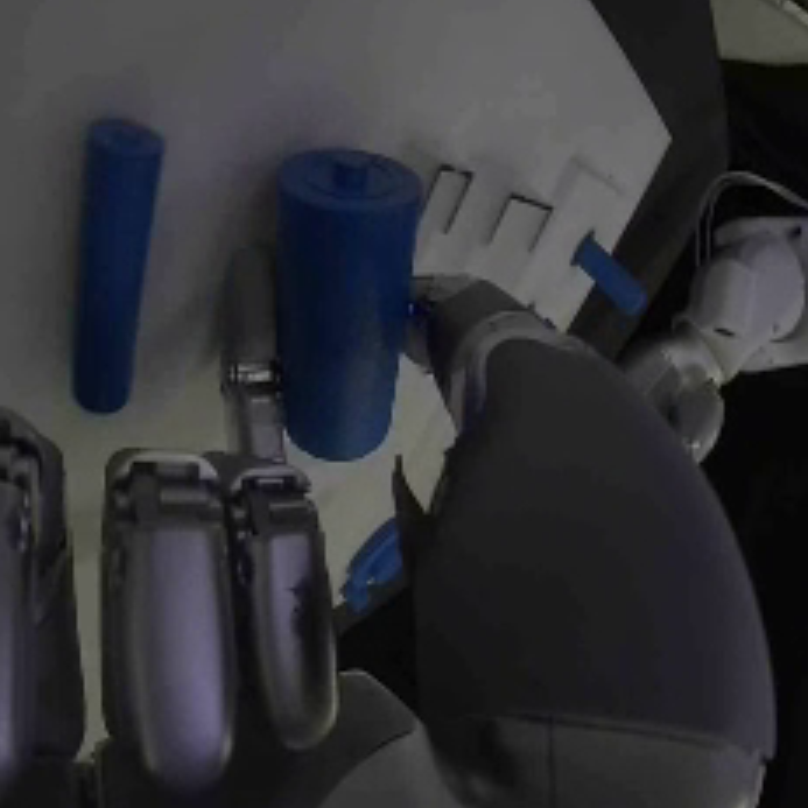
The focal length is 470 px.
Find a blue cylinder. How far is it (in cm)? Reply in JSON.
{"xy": [120, 162], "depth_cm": 7.1}
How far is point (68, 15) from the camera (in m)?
0.062
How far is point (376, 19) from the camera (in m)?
0.101
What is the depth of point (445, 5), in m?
0.110
